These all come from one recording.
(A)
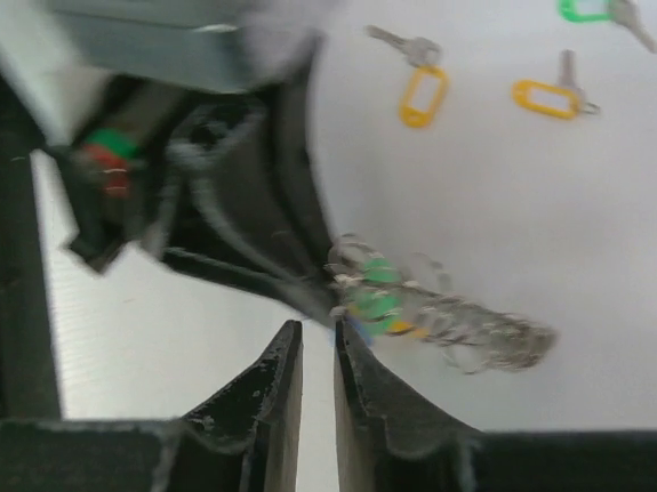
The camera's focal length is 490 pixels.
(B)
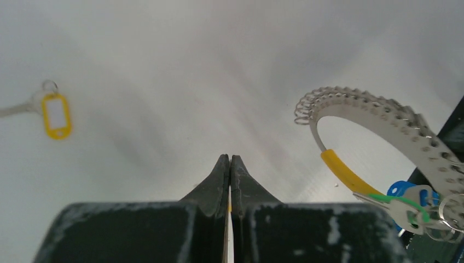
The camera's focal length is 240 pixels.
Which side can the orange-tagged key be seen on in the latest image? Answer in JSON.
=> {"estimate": "left"}
